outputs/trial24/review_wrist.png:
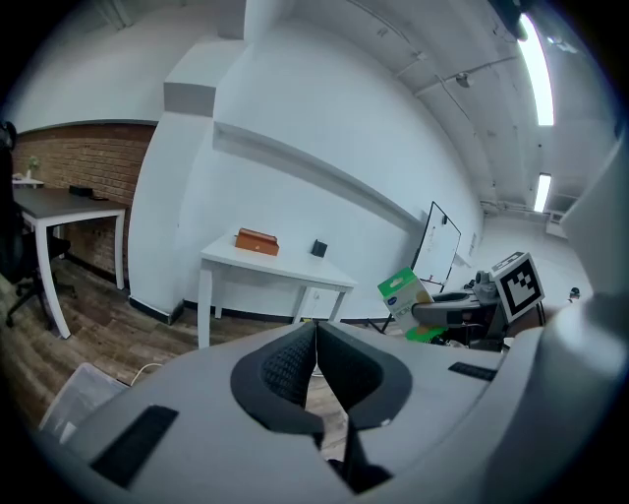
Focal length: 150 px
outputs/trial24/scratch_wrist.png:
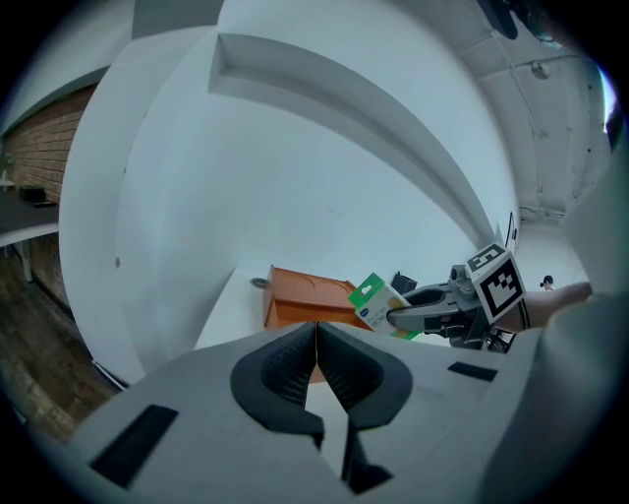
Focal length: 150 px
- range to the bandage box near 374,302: 0.21 m
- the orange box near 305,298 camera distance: 0.40 m
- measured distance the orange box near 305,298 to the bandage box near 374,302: 0.22 m
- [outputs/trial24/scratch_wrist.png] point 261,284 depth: 0.57 m
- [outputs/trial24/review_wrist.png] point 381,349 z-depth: 0.07 m
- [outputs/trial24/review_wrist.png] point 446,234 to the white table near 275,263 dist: 3.05 m
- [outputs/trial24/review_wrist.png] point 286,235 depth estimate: 1.57 m
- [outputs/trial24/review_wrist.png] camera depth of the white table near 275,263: 0.94 m
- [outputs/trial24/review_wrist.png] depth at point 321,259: 1.54 m
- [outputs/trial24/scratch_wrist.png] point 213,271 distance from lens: 0.57 m
